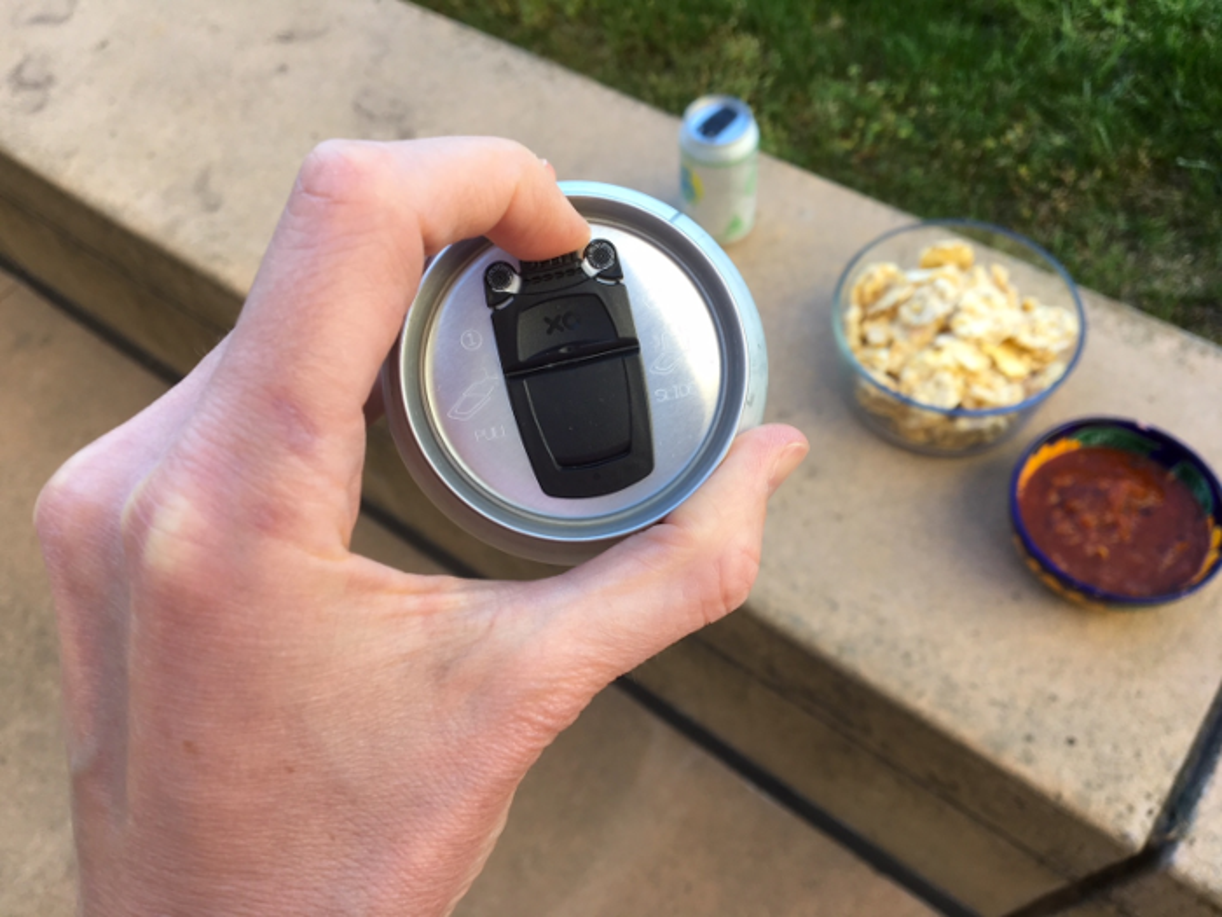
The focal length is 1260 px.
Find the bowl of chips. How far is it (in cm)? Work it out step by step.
Position in the image: (954, 334)
Edge pixels: (842, 362), (1081, 303)
Size in pixels = √((1081 - 842)² + (362 - 303)²) = 246 px
True size ≈ 17.5 cm
Depth = focal length · true size / size in pixels = 1260 · 17.5 / 246 = 89.6 cm
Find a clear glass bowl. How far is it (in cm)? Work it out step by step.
Position in the image: (959, 418)
Edge pixels: (891, 441), (1015, 233)
Size in pixels = √((1015 - 891)² + (441 - 233)²) = 242 px
True size ≈ 17.4 cm
Depth = focal length · true size / size in pixels = 1260 · 17.4 / 242 = 90.6 cm
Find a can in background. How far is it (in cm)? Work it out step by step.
Position in the image: (720, 166)
Edge pixels: (716, 96), (723, 243)
Size in pixels = √((723 - 716)² + (243 - 96)²) = 147 px
True size ≈ 11.0 cm
Depth = focal length · true size / size in pixels = 1260 · 11.0 / 147 = 94.3 cm
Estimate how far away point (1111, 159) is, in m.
1.156
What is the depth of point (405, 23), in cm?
119.2
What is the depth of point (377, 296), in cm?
56.7
